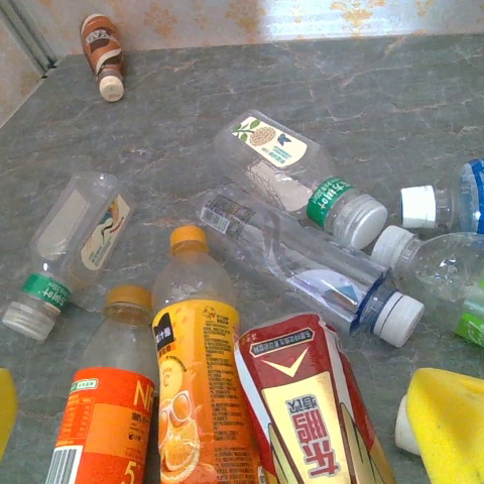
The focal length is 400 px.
Report the horizontal and vertical correction that brings the gripper in line with the orange-label bottle at (100, 424). No need to be exact. Answer: Left 3 inches, down 5 inches
How far must the end effector move forward until its tips are level with the orange-label bottle at (100, 424)? No need to be exact. Answer: 4 inches
